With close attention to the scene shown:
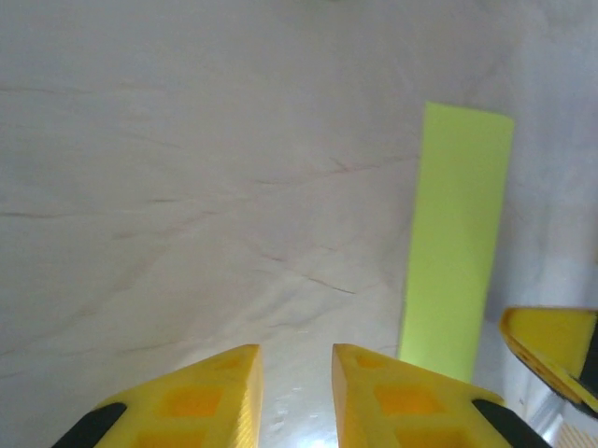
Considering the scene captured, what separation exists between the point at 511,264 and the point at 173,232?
0.883ft

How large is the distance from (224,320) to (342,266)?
52 mm

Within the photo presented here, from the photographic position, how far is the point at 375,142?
0.138 metres

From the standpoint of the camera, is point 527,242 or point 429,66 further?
point 527,242

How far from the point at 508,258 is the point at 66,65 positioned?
28.8 centimetres

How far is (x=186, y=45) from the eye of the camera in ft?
0.279

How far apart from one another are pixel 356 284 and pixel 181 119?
0.306 feet

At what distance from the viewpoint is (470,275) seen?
224 mm

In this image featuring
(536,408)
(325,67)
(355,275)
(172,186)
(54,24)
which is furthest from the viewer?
(536,408)

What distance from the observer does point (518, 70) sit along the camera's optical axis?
0.215 m

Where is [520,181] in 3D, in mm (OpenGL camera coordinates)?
(158, 31, -254)

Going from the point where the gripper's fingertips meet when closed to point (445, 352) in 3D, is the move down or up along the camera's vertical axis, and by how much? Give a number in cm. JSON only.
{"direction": "down", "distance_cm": 4.2}

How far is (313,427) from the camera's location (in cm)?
14.7

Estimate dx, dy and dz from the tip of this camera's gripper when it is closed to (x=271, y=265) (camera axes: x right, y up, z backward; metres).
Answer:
(-0.008, 0.023, -0.023)

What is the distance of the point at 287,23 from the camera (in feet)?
0.336

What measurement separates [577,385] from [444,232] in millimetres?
106

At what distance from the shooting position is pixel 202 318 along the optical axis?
0.336ft

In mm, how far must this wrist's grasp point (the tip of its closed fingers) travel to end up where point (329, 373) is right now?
61

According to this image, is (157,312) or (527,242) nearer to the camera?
(157,312)

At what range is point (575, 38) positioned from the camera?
0.276 metres

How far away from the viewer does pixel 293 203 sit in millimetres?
117

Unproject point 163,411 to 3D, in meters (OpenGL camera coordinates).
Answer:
(-0.023, -0.033, -0.065)

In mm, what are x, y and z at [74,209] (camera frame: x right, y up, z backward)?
(-46, 3, -76)

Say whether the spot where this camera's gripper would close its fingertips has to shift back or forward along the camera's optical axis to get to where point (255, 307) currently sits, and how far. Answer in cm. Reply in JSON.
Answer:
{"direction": "forward", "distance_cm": 2.2}

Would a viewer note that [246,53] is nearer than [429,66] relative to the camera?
Yes

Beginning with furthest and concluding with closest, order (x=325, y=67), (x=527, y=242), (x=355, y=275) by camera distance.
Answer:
(x=527, y=242) > (x=355, y=275) > (x=325, y=67)

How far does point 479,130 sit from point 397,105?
0.079 m
